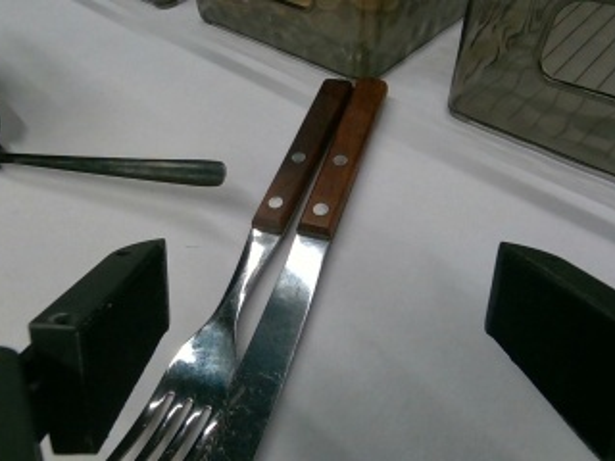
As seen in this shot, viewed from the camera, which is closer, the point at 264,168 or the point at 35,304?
the point at 35,304

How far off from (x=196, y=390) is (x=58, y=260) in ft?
0.28

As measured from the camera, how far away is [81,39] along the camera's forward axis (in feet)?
0.94

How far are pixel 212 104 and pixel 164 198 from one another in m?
0.07

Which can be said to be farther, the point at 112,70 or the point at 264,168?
the point at 112,70

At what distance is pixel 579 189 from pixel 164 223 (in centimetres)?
16.7

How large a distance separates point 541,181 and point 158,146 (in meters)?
0.17

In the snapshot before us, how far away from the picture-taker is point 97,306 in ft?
0.21

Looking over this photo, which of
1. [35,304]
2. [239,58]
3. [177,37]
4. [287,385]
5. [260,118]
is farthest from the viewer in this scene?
[177,37]

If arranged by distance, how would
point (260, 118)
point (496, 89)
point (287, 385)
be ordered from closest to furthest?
point (287, 385)
point (496, 89)
point (260, 118)

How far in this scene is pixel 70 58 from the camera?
0.890 feet

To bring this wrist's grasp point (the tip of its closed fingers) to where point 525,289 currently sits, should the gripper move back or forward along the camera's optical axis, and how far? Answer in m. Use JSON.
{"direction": "back", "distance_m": 0.026}

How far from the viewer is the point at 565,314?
77 mm

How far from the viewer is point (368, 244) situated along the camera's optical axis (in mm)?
158

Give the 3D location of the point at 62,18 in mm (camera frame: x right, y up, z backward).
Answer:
(-192, 166, -315)

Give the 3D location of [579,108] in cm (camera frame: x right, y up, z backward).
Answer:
(10.2, 4.6, -16.2)

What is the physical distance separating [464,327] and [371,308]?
0.03 m

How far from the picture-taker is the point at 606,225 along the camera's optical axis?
15.7 centimetres

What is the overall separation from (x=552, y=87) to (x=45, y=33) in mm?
334

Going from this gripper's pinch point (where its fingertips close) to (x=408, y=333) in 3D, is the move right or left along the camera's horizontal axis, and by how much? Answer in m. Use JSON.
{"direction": "right", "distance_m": 0.029}

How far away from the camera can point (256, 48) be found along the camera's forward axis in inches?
10.08

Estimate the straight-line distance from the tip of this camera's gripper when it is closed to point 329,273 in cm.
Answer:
4.0

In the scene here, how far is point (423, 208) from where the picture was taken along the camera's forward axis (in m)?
0.17

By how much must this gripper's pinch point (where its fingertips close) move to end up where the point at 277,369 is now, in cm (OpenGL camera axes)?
(-1.2, -3.6, -1.4)

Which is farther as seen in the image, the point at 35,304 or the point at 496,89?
the point at 496,89

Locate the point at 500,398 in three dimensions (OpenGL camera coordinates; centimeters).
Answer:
(5.5, -4.8, -12.1)

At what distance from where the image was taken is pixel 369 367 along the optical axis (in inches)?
5.07
